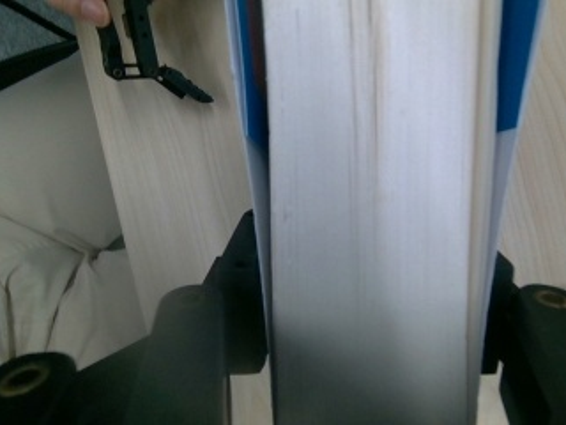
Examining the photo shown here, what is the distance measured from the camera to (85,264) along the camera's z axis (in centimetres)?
43.2

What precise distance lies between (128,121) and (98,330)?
0.205m

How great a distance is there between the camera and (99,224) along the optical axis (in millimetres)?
435

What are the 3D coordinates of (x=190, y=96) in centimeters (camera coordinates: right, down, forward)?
(-6.9, -8.7, 29.4)

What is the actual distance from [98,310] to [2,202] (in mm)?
138

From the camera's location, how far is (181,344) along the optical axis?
63mm

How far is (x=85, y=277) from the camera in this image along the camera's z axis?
41.8cm

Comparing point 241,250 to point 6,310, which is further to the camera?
point 6,310

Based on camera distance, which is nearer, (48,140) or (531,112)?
(531,112)

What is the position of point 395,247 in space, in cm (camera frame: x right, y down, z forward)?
(1.9, 0.6, 6.5)

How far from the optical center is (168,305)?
73 mm

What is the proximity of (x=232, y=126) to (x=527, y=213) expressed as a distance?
0.244 metres

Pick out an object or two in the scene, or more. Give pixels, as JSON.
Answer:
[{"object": "blue book", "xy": [375, 204]}]

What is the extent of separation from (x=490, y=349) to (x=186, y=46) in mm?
316

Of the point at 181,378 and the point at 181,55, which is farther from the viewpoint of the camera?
the point at 181,55

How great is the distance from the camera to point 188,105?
31.7cm

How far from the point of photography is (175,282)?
314 millimetres

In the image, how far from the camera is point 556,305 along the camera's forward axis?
0.067m
